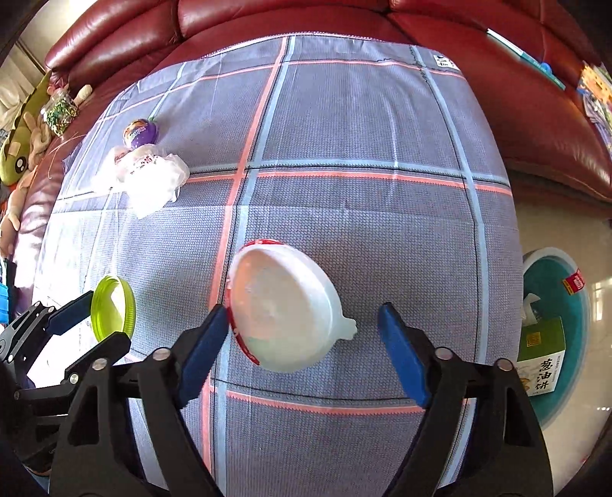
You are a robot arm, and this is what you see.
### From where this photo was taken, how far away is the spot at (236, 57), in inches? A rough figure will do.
9 inches

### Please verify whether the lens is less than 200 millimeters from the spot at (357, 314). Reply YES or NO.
YES

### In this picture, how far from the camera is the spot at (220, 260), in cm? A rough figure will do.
15 centimeters

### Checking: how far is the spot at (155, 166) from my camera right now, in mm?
141 millimeters

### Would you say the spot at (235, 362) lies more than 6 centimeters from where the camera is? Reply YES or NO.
YES

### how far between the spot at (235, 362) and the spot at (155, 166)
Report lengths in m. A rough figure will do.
0.15 meters

